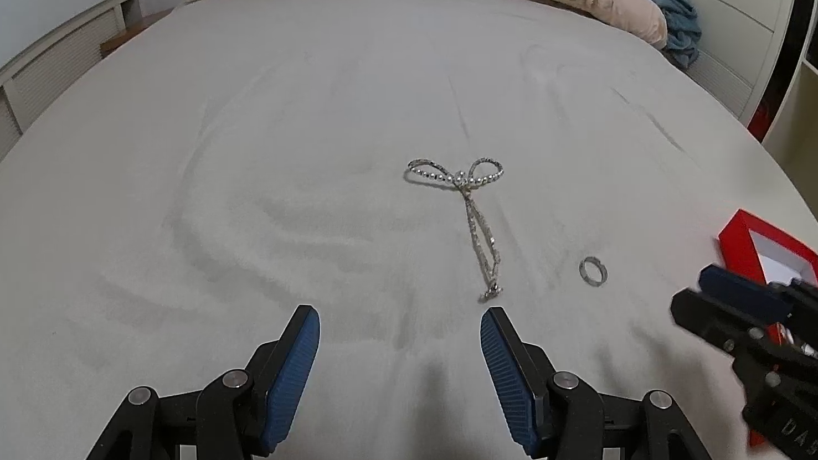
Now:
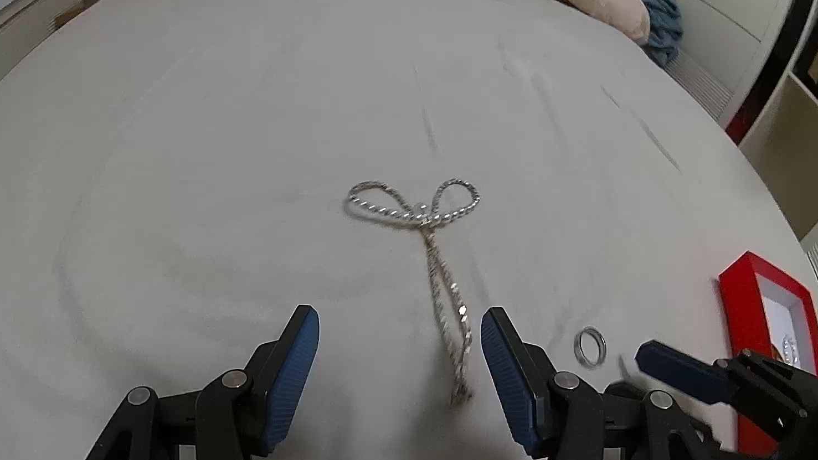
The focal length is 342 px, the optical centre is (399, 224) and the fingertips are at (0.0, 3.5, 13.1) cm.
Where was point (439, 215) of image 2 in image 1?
[473, 178]
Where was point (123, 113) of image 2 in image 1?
[210, 116]
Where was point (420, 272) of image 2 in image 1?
[461, 215]
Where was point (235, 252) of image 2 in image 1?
[324, 204]
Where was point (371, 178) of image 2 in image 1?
[422, 157]
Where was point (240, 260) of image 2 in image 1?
[329, 209]
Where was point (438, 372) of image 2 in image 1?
[475, 277]
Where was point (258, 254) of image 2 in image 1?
[342, 205]
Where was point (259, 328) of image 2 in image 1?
[346, 250]
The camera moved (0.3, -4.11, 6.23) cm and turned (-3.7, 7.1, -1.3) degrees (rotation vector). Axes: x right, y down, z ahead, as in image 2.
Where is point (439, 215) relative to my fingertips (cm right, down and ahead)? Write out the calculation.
In image 1: (473, 178)
Lens distortion: small
With the camera's turn undone = (473, 178) rotated by (3.7, -7.1, 1.3) degrees = (431, 158)
Parallax in y = 158 − 215 = -57 px
Pixels from centre = 158 − 224 = -66 px
Depth = (focal length × move down − pixels from centre × move ahead) ÷ parallax = (342 × (-4.11) − (-66) × 6.23) ÷ (-57) = (-1405.62 − (-411.18)) ÷ (-57) = -994.44 ÷ (-57) = 17.4 cm
Right of the camera = (x − centre x) × depth ÷ focal length = (439 − 399) × 17.4 ÷ 342 = 2.0 cm
Down from the camera = (y − centre y) × depth ÷ focal length = (215 − 224) × 17.4 ÷ 342 = -0.5 cm
Offset = (right, down, depth) − fingertips = (2.0, -0.5, 17.4) − (0.0, 3.5, 13.1) = (2.0, -4.0, 4.3) cm
Would the fingertips close on that exact spot? no
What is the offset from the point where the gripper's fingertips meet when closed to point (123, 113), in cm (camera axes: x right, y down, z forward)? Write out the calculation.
In image 1: (210, 116)
Lens distortion: too large to triangulate
Depth ≈ 19.4 cm
Right of the camera ≈ -22.0 cm
Down from the camera ≈ -8.8 cm
Offset = (right, down, depth) − fingertips = (-22.0, -8.8, 19.4) − (0.0, 3.5, 13.1) = (-22.0, -12.3, 6.3) cm
Would the fingertips close on that exact spot? no
